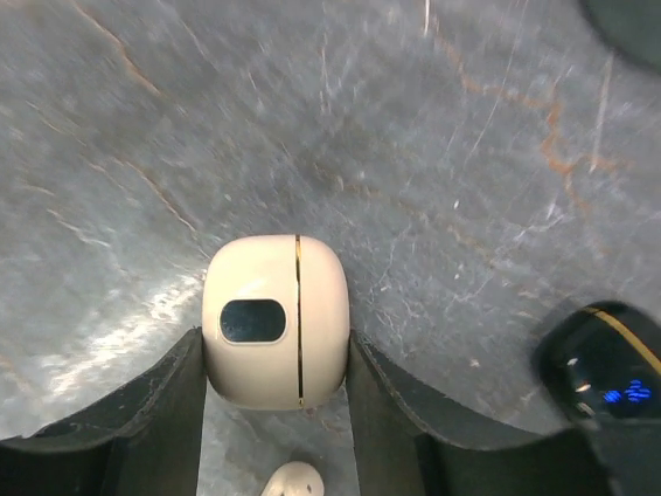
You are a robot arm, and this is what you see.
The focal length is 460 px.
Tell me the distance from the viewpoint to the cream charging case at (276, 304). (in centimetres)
12.9 cm
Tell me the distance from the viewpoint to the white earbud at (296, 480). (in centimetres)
16.0 cm
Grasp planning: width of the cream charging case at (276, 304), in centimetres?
4.3 cm
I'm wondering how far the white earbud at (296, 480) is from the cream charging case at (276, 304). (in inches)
2.8 in
